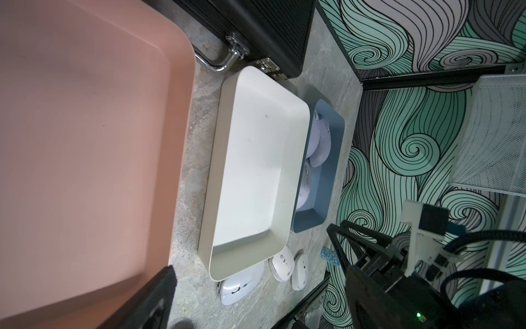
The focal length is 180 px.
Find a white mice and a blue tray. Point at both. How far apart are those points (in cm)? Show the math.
White mice: pixel (236, 287), depth: about 31.0 cm
Blue tray: pixel (309, 216), depth: about 49.3 cm
Offset across the image: about 18.4 cm
Depth offset = 49.3 - 31.0 = 18.3 cm
Total distance = sqrt(offset across the image^2 + depth offset^2) = sqrt(18.4^2 + 18.3^2) = 26.0 cm
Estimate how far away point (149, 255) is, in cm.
20.9
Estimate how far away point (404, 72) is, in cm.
62.5
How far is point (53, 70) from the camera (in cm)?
14.1
